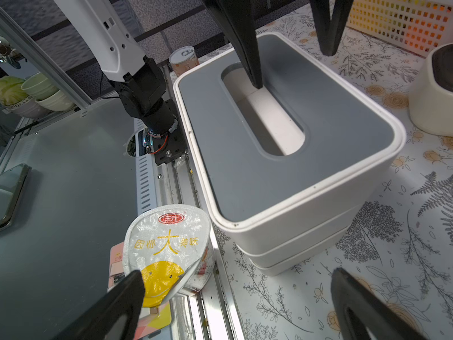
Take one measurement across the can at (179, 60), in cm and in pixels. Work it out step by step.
Real size ≈ 7.1 cm
Edge pixels: (171, 66), (194, 52)
Size in pixels = √((194 − 171)² + (66 − 52)²) = 27 px
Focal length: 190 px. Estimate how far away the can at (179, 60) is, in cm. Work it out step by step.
Depth = focal length × real size ÷ size in pixels = 190 × 7.1 ÷ 27 = 50.0 cm
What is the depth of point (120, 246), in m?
0.32
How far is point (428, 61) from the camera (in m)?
0.28
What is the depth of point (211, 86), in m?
0.18
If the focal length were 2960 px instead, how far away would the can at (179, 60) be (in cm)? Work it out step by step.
Depth = focal length × real size ÷ size in pixels = 2960 × 7.1 ÷ 27 = 778.4 cm
